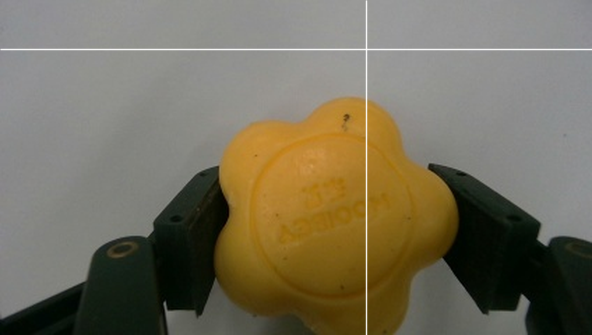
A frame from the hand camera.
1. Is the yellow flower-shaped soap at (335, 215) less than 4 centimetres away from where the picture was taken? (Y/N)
N
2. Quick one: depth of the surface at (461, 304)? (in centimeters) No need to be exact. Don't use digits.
Ten centimetres
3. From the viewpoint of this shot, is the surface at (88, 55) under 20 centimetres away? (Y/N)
Y
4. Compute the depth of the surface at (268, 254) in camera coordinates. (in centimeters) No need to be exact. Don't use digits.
Six centimetres
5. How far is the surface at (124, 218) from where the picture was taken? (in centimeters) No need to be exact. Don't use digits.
Eleven centimetres
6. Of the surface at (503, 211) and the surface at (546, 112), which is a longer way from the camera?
The surface at (546, 112)
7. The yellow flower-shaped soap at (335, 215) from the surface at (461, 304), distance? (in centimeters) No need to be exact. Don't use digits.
Seven centimetres
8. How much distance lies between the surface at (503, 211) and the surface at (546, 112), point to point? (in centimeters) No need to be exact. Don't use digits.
Seven centimetres
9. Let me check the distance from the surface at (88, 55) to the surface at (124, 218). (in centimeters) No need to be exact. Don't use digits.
Seven centimetres
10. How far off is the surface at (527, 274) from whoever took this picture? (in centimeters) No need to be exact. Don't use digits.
Seven centimetres
